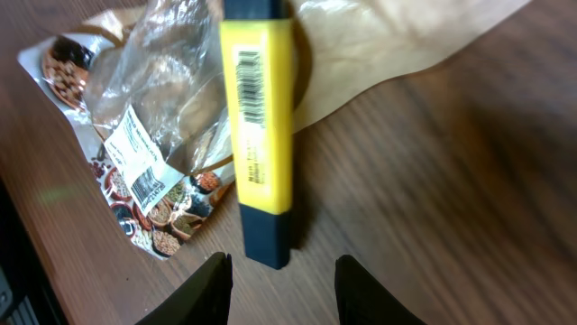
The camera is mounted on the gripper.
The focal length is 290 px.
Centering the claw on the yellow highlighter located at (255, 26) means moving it 11 mm to the left and 72 mm up.
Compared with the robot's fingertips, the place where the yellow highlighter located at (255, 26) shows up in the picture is higher.
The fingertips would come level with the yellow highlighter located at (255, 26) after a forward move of 39 mm.
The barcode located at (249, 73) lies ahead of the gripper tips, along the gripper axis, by 39 mm.
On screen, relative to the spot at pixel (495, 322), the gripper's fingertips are higher.
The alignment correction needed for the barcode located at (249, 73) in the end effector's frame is 14 mm to the left and 56 mm up.
